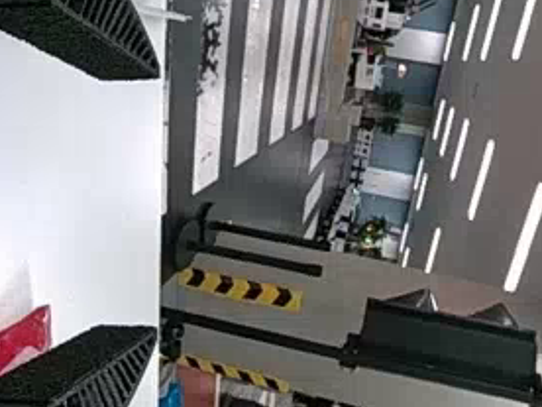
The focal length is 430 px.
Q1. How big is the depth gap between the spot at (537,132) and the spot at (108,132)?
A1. around 3.64 m

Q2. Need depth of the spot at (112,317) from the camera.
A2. around 0.68 m

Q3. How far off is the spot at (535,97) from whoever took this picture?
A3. around 4.53 m

